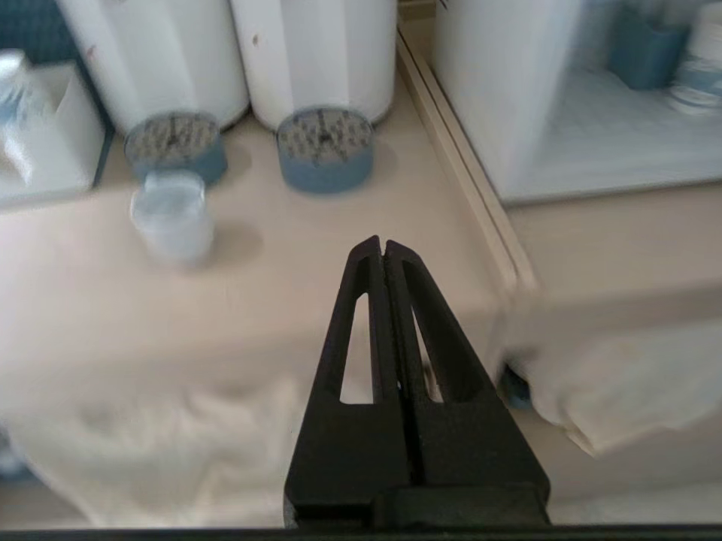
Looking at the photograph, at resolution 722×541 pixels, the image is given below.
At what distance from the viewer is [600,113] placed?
1.951 ft

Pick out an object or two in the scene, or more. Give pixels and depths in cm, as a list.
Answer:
- cup [172,216]: 47.0 cm

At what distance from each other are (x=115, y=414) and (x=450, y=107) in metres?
0.678

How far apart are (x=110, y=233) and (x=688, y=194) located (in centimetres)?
66.8

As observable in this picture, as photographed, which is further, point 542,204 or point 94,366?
point 542,204

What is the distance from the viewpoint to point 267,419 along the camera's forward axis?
2.533 ft

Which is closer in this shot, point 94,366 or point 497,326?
point 94,366

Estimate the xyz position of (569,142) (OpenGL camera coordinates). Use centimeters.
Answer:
(23.5, 14.5, -56.0)

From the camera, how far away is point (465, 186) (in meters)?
0.552

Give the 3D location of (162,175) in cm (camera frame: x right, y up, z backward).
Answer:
(-23.5, 11.3, -57.3)

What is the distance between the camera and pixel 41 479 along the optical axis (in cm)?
83.8

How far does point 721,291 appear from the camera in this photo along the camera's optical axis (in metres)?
0.523

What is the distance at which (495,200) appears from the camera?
535mm

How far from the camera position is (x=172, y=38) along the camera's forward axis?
0.567m

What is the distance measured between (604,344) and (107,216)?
733 millimetres

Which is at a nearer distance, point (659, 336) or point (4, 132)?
point (4, 132)

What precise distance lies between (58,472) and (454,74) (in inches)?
33.72

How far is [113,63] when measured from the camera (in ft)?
1.898
